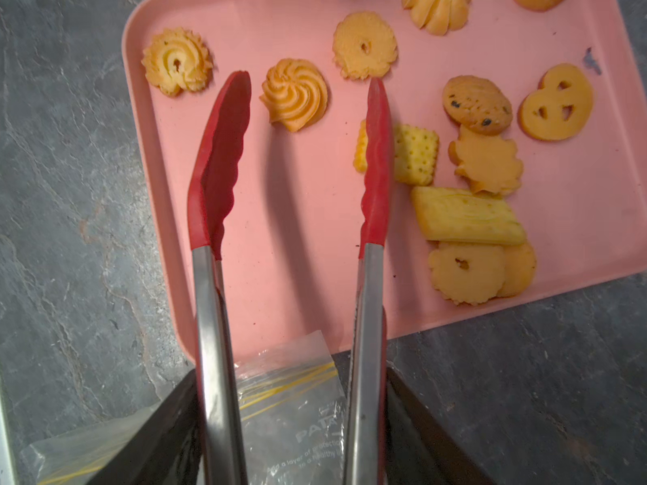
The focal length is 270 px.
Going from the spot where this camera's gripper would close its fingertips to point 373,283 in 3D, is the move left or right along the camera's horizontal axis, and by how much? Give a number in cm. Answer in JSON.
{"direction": "right", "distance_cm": 2.6}

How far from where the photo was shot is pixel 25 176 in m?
0.148

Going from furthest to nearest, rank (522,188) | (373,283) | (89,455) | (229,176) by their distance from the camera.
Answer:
(522,188) > (89,455) > (229,176) > (373,283)

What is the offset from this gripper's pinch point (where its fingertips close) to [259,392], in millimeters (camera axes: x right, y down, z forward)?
(-26, 31, 57)

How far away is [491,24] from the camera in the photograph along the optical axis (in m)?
0.191

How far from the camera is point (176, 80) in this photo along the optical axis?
0.154 m

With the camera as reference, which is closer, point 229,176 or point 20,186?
point 229,176

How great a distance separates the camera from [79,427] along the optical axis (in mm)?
147

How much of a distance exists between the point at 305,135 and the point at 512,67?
14.3 centimetres

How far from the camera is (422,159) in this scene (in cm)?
17.0

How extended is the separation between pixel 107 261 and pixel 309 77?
162 millimetres

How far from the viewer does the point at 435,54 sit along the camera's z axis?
0.606ft

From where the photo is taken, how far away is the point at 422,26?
0.602 ft

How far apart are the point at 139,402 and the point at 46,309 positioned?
0.253ft

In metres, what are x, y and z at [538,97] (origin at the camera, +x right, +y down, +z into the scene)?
(0.133, -0.085, 0.185)

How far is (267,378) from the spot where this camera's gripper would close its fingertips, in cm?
6.5

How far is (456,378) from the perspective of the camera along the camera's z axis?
0.594 ft

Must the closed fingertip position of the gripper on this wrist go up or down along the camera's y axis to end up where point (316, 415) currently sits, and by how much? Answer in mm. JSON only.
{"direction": "down", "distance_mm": 40}

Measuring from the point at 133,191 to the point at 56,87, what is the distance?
8.1 centimetres

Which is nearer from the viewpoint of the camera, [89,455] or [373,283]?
[373,283]

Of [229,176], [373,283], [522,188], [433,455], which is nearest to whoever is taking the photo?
[433,455]

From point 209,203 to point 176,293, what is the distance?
0.080 meters

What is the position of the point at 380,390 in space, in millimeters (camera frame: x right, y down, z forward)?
(15, 39, 80)

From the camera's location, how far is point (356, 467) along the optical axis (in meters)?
0.072

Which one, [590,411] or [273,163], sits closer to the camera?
[273,163]

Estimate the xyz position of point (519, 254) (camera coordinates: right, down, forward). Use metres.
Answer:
(0.112, 0.006, 0.172)

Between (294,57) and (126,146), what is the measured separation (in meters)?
0.120
